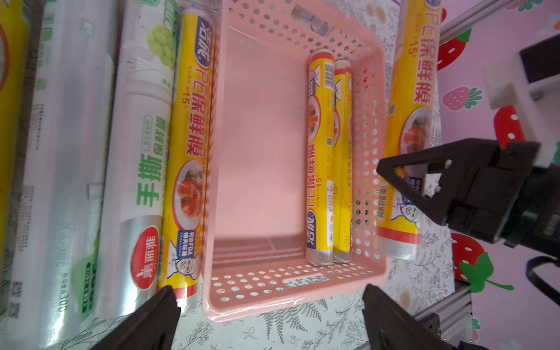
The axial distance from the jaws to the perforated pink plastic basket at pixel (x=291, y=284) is 8.1 centimeters.
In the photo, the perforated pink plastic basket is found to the right of the gripper.
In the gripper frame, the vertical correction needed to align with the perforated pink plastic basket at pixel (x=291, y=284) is 10.6 centimeters down.
